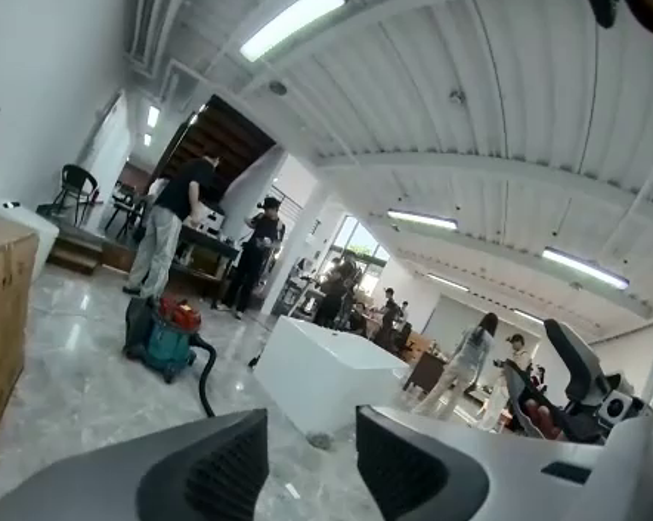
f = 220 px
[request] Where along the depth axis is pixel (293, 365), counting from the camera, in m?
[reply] Measured from the camera, pixel (293, 365) is 1.426m away.
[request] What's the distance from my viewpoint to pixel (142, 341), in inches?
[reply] Pixel (142, 341) sits 41.1in from the camera.
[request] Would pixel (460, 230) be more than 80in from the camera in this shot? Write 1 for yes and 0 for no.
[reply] 1
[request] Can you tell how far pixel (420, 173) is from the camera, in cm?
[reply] Pixel (420, 173) is at a depth of 295.3cm.
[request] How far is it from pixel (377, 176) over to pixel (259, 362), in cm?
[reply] A string stretched from pixel (377, 176) to pixel (259, 362) would measure 323.6cm.
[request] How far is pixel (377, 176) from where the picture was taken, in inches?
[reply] The camera is separated from pixel (377, 176) by 141.1in.
